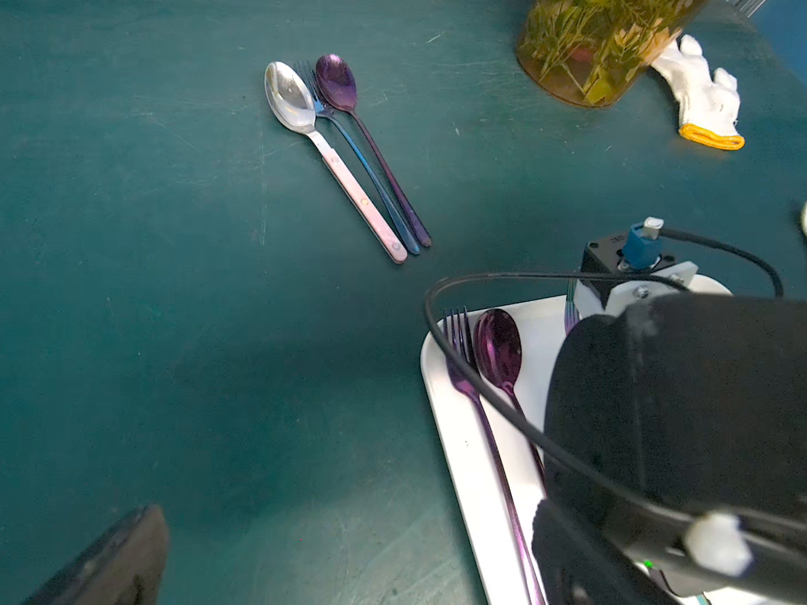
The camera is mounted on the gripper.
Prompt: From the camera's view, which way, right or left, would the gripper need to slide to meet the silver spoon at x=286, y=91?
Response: left

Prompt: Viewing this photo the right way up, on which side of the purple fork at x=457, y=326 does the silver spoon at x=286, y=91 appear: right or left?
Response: left

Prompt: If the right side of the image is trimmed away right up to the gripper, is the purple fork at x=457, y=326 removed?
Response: yes

